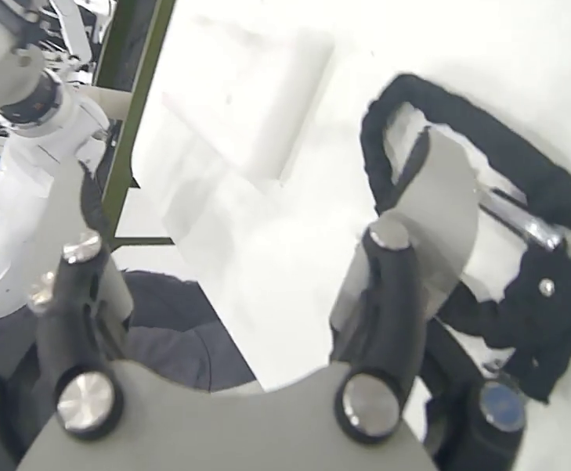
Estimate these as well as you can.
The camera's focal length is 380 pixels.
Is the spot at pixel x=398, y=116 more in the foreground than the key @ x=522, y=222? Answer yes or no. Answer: no
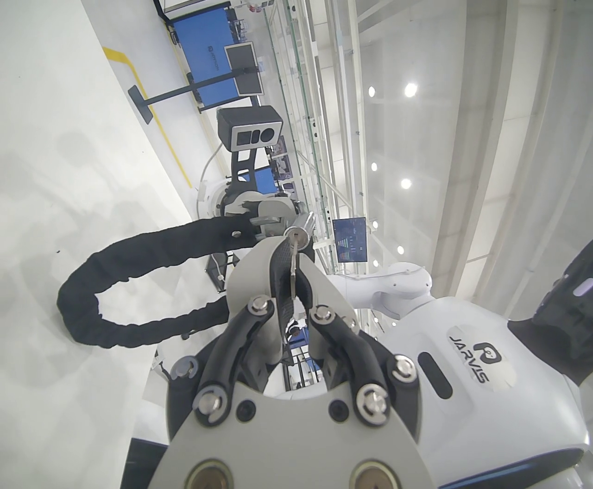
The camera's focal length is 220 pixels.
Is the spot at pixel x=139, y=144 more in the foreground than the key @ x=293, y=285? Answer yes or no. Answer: no
